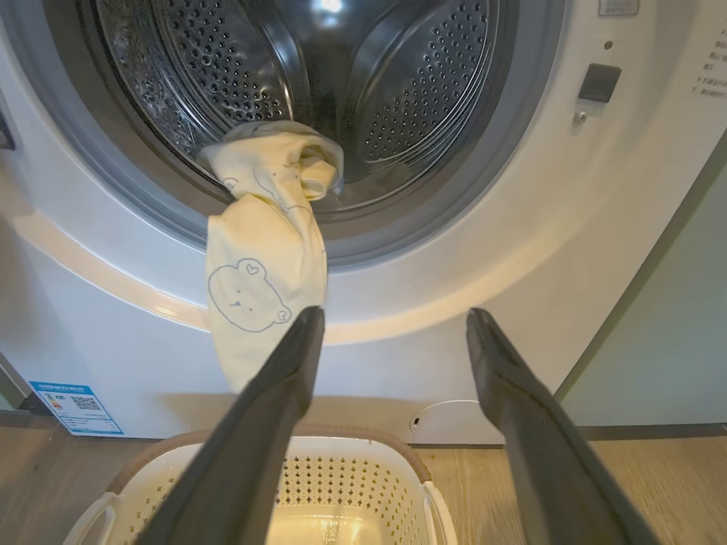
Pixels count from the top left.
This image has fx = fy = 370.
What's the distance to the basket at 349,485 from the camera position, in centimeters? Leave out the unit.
42.5
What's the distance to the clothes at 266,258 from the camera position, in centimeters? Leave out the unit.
30.4
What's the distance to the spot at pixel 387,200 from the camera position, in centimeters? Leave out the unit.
31.1
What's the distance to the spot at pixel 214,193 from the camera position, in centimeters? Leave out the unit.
33.4
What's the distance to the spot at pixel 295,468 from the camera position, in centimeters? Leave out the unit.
40.3
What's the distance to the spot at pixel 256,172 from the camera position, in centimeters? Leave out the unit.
31.8
